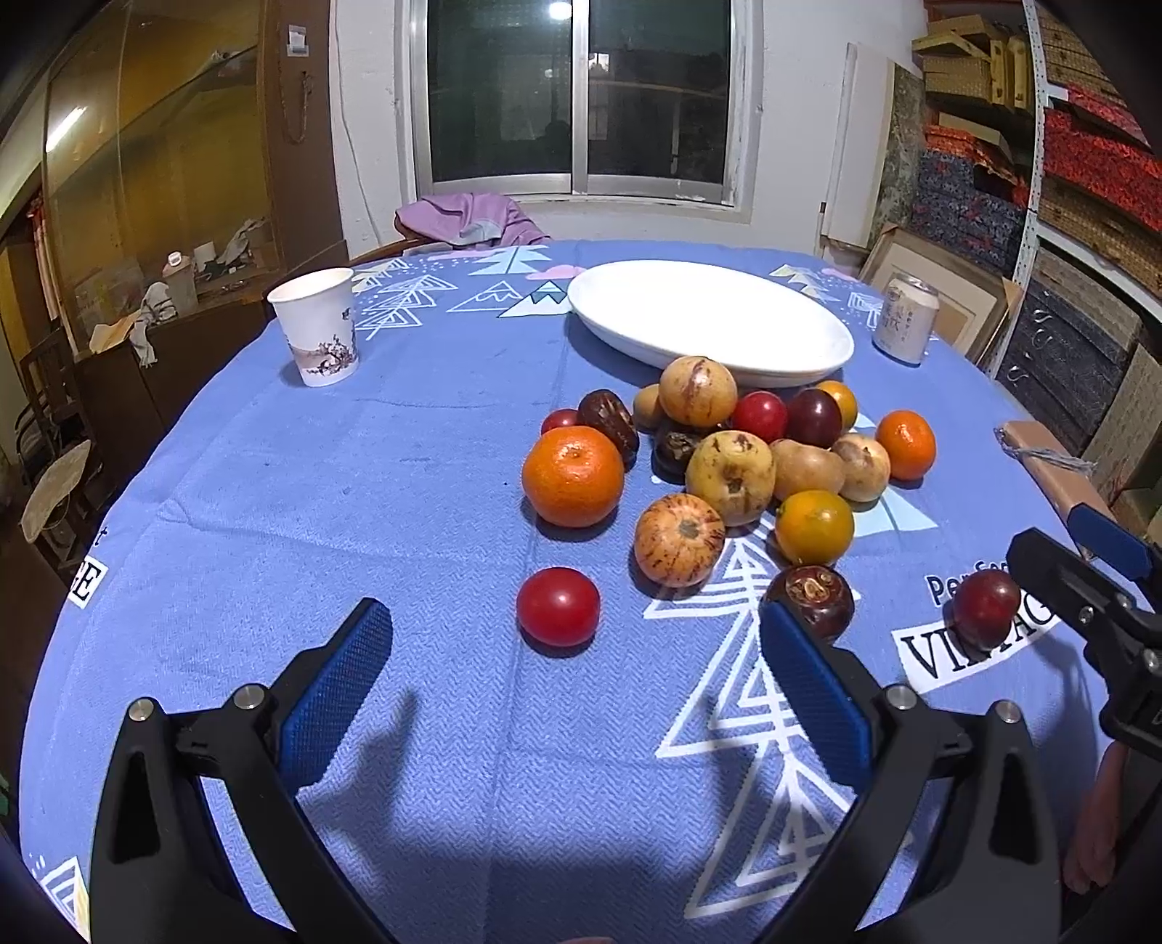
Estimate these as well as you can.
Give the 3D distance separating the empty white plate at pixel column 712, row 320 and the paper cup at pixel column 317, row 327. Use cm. 34.9cm
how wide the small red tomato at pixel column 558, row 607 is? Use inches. 1.2in
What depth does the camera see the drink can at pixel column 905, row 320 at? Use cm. 35.2cm
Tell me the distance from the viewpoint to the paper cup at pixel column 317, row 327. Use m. 0.286m
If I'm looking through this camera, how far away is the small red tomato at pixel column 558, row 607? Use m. 0.153m
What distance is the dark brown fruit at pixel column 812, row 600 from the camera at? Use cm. 15.6cm
